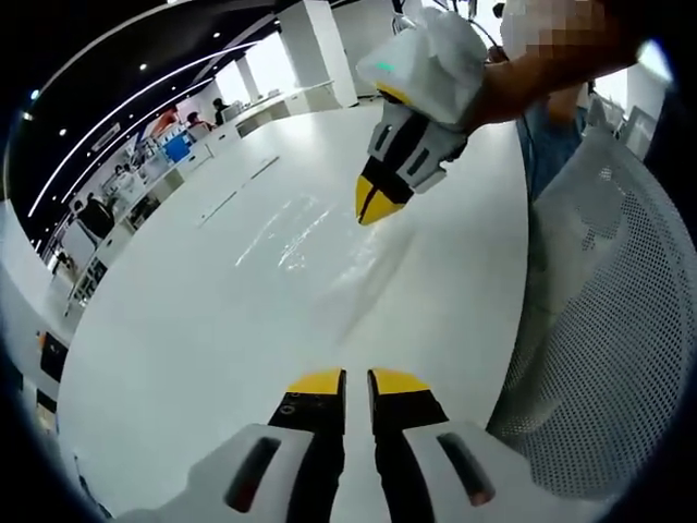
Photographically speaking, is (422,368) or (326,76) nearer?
(422,368)

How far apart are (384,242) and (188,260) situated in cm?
36.2

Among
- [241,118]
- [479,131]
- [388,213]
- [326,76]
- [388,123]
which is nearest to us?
[388,123]

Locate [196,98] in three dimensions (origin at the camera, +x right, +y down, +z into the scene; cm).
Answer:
(-393.7, -410.9, 358.7)

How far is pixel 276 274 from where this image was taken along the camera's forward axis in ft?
0.90

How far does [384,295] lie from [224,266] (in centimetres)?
24.7

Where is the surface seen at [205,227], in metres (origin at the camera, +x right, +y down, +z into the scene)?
(-0.324, -0.079, 0.422)

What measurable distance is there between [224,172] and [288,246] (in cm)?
56.2

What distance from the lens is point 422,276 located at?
22.4cm

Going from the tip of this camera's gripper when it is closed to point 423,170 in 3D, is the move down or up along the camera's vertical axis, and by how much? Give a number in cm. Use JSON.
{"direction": "up", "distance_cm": 12.5}

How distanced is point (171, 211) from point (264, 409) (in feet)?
2.52

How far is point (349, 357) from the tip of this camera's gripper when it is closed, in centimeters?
7.1

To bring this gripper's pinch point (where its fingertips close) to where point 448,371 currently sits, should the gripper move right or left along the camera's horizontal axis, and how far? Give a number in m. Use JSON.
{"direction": "right", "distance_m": 0.077}

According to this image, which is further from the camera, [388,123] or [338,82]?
[338,82]

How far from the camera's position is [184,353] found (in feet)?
0.74

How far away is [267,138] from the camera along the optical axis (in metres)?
0.78

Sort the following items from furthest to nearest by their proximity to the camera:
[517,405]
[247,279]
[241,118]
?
[241,118]
[247,279]
[517,405]

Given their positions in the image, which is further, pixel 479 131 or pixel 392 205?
pixel 479 131

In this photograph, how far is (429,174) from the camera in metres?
0.17

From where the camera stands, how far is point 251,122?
246.2 cm

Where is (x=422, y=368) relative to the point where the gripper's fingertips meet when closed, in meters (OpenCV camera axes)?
(0.057, 0.034, 0.043)

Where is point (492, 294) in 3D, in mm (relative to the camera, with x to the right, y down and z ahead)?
(131, 30, 190)

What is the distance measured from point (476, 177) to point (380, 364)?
31.0 cm

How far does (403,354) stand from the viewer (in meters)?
0.18

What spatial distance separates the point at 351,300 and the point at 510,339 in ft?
0.51

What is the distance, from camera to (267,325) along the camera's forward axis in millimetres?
229

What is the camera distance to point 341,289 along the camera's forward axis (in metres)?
0.24
